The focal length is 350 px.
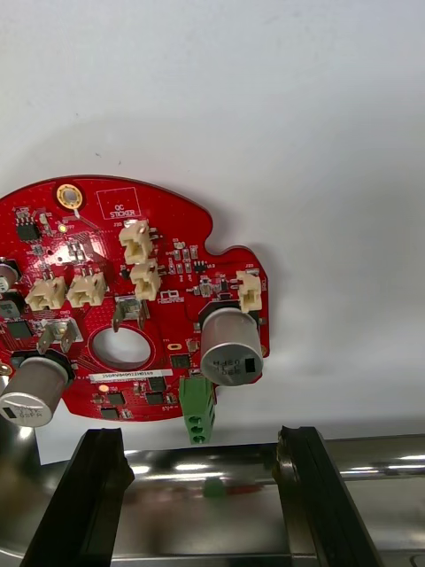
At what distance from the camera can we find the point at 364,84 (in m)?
0.085

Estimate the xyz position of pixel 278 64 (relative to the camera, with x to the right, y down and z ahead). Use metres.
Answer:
(0.018, -0.051, 0.084)

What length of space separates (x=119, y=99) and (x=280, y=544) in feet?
0.462

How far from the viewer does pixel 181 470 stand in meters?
0.129

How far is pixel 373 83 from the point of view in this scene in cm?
8.5

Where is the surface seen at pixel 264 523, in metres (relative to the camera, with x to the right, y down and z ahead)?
(0.020, 0.083, 0.115)

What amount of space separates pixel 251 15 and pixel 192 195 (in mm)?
44

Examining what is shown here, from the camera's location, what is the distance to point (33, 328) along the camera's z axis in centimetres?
10.4

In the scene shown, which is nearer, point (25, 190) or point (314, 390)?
point (25, 190)

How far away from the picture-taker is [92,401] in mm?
121

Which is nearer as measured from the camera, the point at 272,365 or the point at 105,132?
the point at 105,132

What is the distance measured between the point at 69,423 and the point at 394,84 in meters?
0.147

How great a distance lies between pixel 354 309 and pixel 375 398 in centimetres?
3.8

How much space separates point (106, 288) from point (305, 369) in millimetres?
71

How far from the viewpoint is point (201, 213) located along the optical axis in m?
0.084

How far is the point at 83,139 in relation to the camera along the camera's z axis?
0.091 metres

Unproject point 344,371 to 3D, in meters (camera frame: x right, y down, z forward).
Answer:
(0.048, 0.033, 0.117)

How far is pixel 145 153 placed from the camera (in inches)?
3.64

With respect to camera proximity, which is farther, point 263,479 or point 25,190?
point 263,479

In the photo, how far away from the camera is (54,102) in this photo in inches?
3.47
